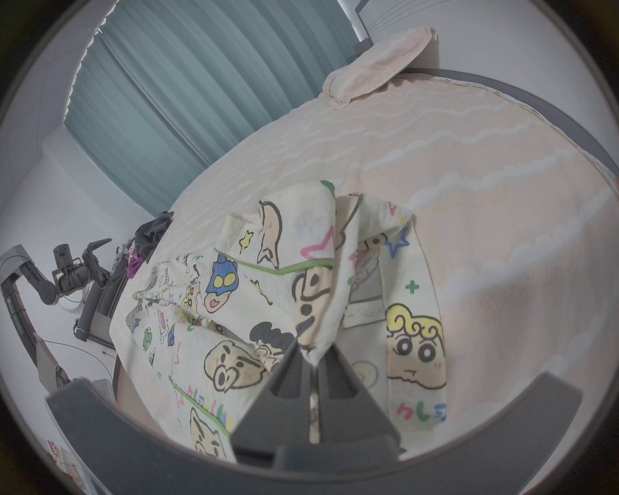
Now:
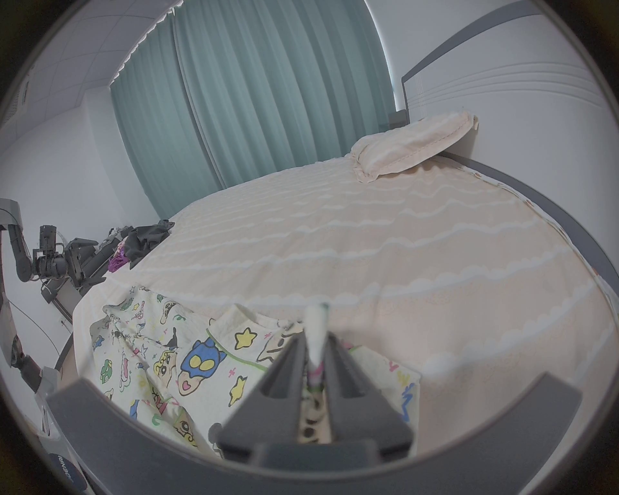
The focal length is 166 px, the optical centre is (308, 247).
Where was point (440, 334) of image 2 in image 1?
[419, 178]
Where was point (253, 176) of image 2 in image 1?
[234, 144]
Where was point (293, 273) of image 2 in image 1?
[287, 184]
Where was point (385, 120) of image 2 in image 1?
[351, 53]
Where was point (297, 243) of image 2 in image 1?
[286, 166]
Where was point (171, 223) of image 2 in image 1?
[171, 213]
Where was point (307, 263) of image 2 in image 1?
[297, 174]
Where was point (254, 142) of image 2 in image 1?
[224, 112]
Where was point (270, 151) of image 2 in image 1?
[243, 115]
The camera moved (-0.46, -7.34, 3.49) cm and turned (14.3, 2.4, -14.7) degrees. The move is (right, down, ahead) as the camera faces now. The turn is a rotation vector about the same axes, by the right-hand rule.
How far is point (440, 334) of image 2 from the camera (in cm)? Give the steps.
Same point in image 1: (419, 178)
Lens distortion: too large to triangulate
Estimated depth ≈ 10.4 cm
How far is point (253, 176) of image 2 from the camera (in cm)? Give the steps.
Same point in image 1: (234, 144)
Lens distortion: too large to triangulate
Estimated depth ≈ 150.1 cm
